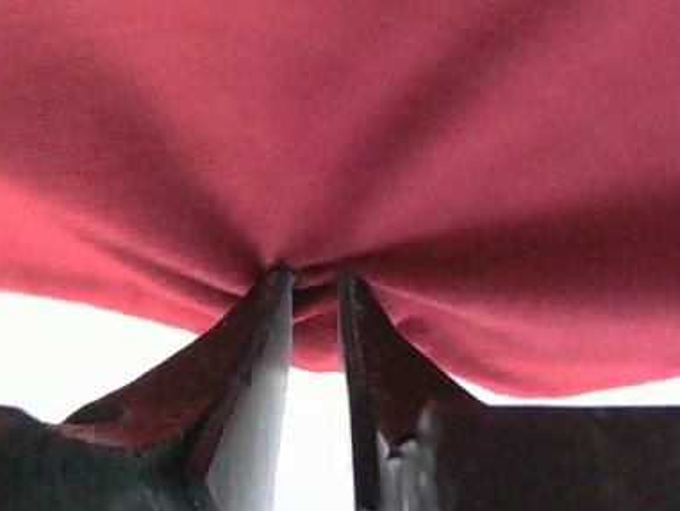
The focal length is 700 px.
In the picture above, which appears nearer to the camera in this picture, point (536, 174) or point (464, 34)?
point (464, 34)

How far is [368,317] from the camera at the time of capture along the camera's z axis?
0.114 m

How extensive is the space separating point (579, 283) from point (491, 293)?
0.065 feet

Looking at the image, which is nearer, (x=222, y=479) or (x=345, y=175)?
(x=222, y=479)

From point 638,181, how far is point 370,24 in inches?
2.50

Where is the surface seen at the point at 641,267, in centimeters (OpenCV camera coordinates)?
(6.6, 0.2, 15.4)

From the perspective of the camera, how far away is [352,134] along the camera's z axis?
130mm

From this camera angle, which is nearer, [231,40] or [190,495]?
[190,495]

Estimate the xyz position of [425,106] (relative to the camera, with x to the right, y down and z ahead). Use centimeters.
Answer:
(1.5, -2.7, 12.5)

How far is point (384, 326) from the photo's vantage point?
11.0 cm

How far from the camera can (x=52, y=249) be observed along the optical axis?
0.149m

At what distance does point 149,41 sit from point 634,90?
0.277 feet

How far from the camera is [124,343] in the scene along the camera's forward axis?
0.187 m

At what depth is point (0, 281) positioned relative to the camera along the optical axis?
162mm

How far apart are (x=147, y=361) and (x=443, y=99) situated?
11.8cm

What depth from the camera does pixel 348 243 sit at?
0.148 metres

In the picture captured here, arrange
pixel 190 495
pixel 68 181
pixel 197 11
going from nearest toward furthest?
pixel 190 495 < pixel 197 11 < pixel 68 181

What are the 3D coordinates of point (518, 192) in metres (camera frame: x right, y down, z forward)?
(0.036, -0.013, 0.143)

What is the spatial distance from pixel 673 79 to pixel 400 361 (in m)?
0.070

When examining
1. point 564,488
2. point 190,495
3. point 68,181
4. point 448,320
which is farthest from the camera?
point 448,320

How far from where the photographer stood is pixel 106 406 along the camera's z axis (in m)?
0.079

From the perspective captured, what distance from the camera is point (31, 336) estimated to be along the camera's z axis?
0.189 m
